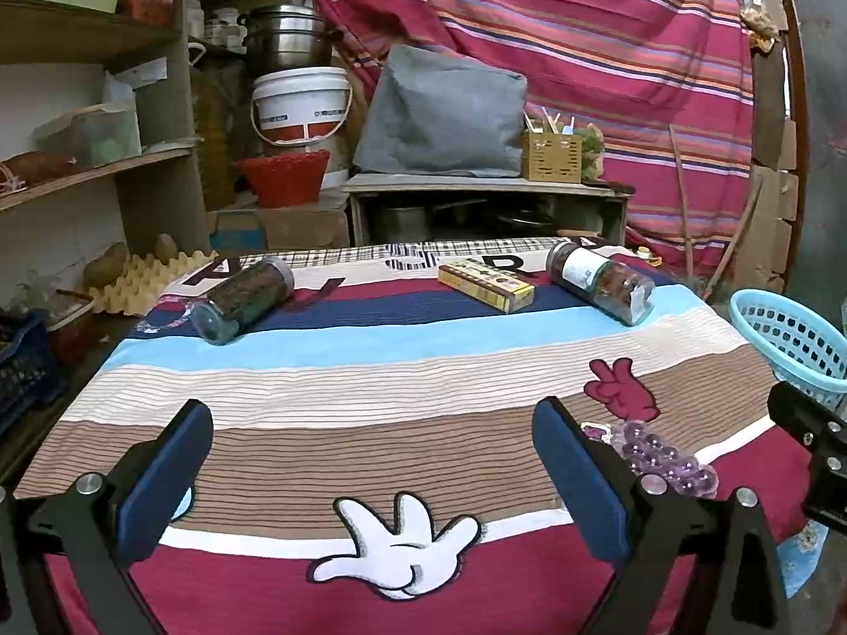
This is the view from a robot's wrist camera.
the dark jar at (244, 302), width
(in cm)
5.9 cm

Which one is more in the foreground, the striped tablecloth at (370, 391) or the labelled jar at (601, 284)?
The striped tablecloth

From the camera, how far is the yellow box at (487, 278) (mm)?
454 mm

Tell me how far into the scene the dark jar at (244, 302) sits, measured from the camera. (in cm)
40.9 cm

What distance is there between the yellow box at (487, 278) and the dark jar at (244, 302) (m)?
0.282 m

